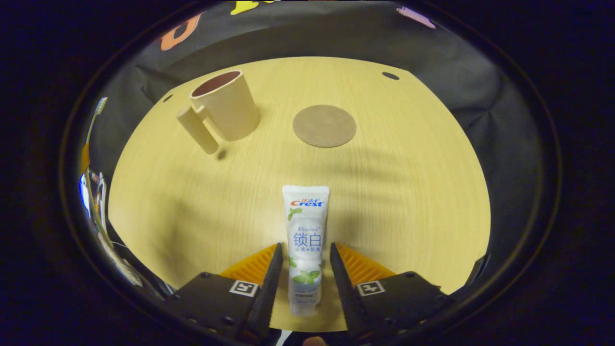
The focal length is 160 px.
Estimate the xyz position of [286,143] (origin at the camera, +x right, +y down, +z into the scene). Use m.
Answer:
(-0.030, -0.053, 0.206)

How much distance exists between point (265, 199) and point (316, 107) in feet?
0.625

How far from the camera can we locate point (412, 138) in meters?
0.213

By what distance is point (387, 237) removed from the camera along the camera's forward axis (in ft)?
0.497

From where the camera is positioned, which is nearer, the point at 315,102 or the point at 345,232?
the point at 345,232

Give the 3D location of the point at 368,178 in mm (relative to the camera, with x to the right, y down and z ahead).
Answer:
(77, 1, 184)

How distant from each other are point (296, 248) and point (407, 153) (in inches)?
8.43

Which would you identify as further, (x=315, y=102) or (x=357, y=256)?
(x=315, y=102)

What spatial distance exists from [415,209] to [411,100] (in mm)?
307

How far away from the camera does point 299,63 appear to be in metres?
0.348

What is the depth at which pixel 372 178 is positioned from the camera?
0.602ft

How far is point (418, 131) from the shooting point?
0.221 m

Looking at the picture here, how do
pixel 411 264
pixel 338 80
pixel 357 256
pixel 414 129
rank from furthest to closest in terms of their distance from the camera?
pixel 338 80
pixel 414 129
pixel 411 264
pixel 357 256

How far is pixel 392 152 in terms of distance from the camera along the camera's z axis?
200 mm

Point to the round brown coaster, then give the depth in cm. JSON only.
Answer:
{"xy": [324, 125], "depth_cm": 21.9}

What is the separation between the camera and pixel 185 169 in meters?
0.192

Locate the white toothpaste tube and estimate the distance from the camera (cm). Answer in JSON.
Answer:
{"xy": [305, 240], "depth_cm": 13.1}

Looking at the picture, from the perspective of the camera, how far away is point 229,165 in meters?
0.194

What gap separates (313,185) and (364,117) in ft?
0.541
